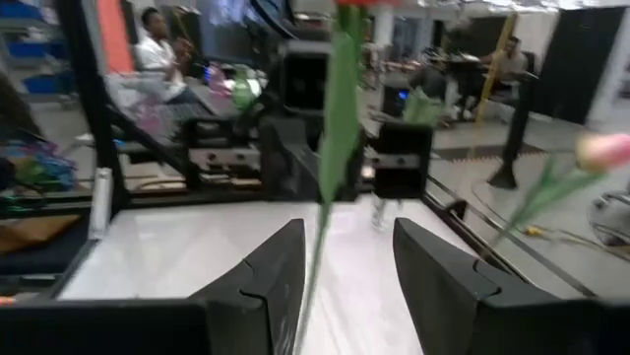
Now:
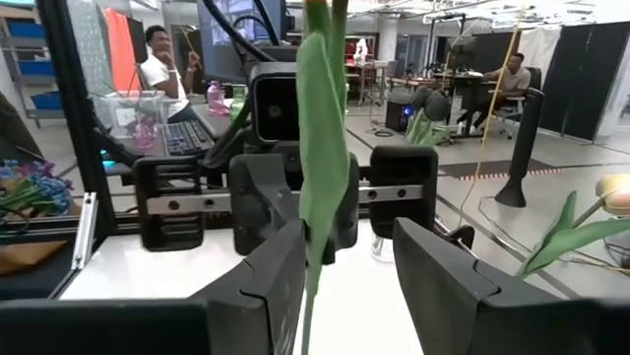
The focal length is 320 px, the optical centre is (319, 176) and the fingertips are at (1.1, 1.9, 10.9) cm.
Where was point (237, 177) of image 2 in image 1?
[266, 136]
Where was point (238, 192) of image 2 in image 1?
[267, 150]
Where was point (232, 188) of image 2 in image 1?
[262, 146]
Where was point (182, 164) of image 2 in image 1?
[217, 123]
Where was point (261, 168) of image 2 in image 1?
[287, 130]
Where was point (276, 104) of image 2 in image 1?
[300, 78]
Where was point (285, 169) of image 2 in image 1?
[307, 134]
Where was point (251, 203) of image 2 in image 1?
[277, 160]
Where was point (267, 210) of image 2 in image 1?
[289, 167]
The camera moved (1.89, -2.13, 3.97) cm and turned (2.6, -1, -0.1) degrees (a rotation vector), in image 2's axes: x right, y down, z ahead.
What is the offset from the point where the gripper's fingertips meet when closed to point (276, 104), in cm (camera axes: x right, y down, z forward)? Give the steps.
In image 1: (300, 78)
Lens distortion: small
Corrected for the turn = (300, 78) rotated by (-2.6, 1, 0.1) degrees = (306, 94)
Disparity in x = 306 − 276 = 30 px
Pixels from centre = 306 − 319 = -13 px
Depth = (focal length × move right − pixels from centre × move ahead) ÷ disparity = (320 × 1.89 − (-13) × 3.97) ÷ 30 = (604.8 − (-51.61)) ÷ 30 = 656.41 ÷ 30 = 21.9 cm
Right of the camera = (x − centre x) × depth ÷ focal length = (276 − 319) × 21.9 ÷ 320 = -2.9 cm
Down from the camera = (y − centre y) × depth ÷ focal length = (104 − 176) × 21.9 ÷ 320 = -4.9 cm
From the fingertips = (right, down, depth) − fingertips = (-2.9, -4.9, 21.9) − (1.1, 1.9, 10.9) = (-4.0, -6.8, 11.0) cm
Would the fingertips close on that exact spot? no
